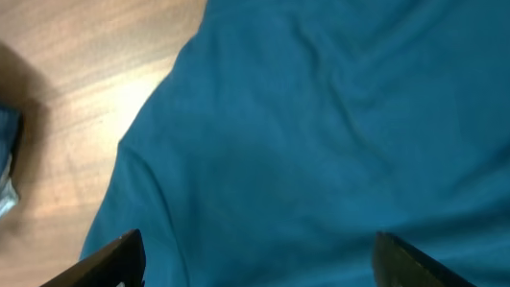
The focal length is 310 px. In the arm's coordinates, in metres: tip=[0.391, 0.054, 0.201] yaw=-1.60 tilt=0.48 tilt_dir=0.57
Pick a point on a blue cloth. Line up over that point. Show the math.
Blue cloth: pixel (358, 112)
Spot straight below the gripper: (328, 160)
Error right in the image ≈ 0.027 m
Error up in the image ≈ 0.045 m
Image right, in the arm's axes = (cos(yaw), sin(yaw)) = (cos(-1.60), sin(-1.60)) = (-0.029, -1.000)
Image up, in the arm's axes = (-sin(yaw), cos(yaw)) = (1.000, -0.029)
Move = error right × image right + error up × image up = 0.027 × (-0.029, -1.000) + 0.045 × (1.000, -0.029) = (0.044, -0.028) m
New position = tip + move = (0.391, 0.054) + (0.044, -0.028) = (0.435, 0.026) m
Length of the move = √(0.044² + (-0.028)²) = 0.052 m
Lined up to begin with (within 0.02 m)? 0.052 ≥ 0.02, so no
